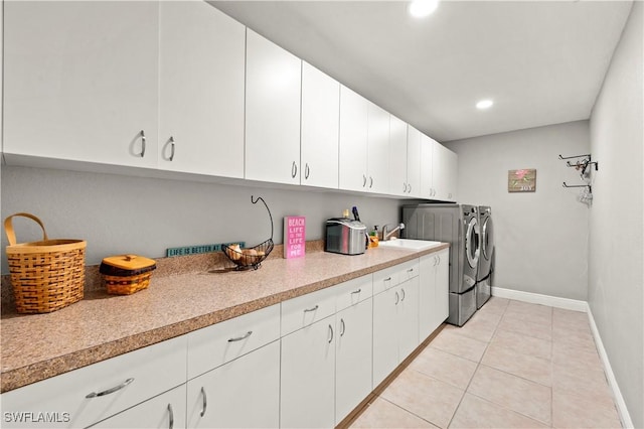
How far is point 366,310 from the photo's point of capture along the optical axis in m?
1.67

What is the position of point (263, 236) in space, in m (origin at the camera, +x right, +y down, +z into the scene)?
(-0.41, 0.15, 1.91)

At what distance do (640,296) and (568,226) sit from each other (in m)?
2.61

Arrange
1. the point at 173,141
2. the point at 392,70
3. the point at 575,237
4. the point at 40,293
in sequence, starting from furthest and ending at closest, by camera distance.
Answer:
the point at 575,237 → the point at 392,70 → the point at 173,141 → the point at 40,293

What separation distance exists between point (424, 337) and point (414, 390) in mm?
608

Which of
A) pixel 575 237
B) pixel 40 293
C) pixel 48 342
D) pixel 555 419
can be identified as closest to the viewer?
pixel 48 342

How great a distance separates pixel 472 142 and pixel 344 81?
2.75m

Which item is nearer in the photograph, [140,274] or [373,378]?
[140,274]

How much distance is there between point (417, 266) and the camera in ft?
7.59

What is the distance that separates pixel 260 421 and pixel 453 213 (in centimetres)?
268

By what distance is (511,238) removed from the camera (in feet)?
12.6

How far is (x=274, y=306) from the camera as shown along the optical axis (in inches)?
44.4

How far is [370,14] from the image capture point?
1561mm

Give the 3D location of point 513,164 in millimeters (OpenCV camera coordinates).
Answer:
(2688, -699, 3809)

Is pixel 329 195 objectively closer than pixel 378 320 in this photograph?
No

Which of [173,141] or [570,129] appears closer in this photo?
[173,141]

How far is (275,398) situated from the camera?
1133 millimetres

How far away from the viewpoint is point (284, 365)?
3.84ft

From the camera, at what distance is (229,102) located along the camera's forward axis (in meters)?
1.30

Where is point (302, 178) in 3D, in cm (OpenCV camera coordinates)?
(-12, -22, 168)

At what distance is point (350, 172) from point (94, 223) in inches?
60.7

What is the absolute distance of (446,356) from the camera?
7.71 feet

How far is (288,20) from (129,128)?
3.80 ft
